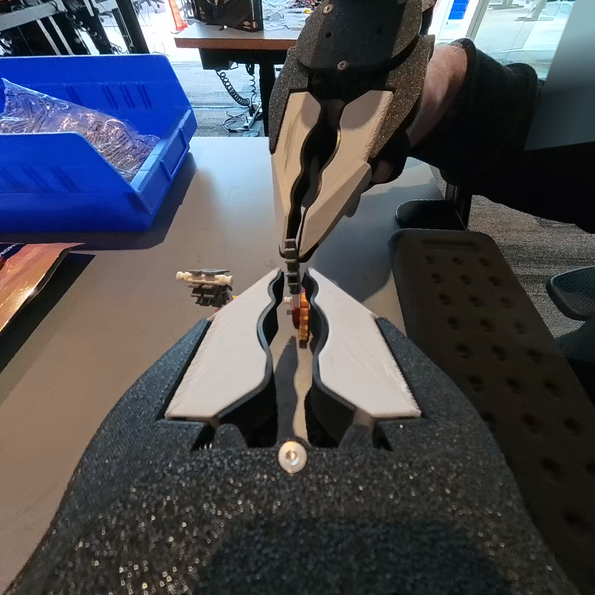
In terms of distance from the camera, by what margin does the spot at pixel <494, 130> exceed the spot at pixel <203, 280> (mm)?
68 millimetres
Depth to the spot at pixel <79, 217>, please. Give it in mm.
255 millimetres
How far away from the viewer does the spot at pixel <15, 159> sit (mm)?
200 millimetres
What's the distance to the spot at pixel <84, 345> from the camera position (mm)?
198 millimetres
